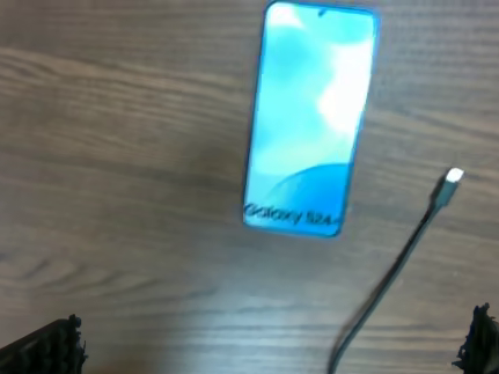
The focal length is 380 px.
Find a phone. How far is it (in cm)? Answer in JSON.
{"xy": [320, 38], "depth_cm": 25.0}
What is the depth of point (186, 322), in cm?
32.1
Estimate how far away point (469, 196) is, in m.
0.28
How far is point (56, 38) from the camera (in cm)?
26.8
